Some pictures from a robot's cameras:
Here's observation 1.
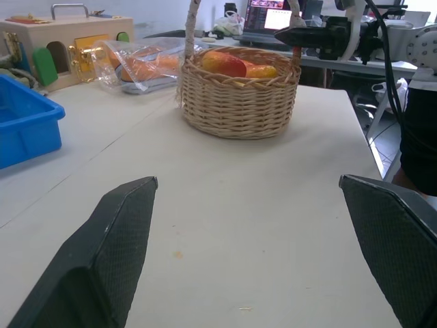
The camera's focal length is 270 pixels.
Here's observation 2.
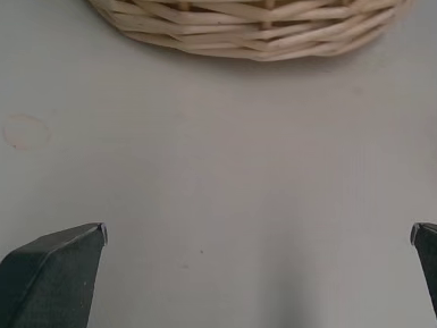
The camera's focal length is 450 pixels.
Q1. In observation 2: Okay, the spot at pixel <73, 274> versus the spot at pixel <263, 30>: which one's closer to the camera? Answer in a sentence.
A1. The spot at pixel <73, 274> is closer to the camera.

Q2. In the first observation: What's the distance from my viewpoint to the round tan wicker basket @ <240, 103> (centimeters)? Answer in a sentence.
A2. I'd estimate 40.2 centimetres.

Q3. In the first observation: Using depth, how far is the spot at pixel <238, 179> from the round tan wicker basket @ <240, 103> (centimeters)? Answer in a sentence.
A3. That's roughly 12.2 centimetres.

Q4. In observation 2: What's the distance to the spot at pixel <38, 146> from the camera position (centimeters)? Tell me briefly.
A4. Looks like 18.2 centimetres.

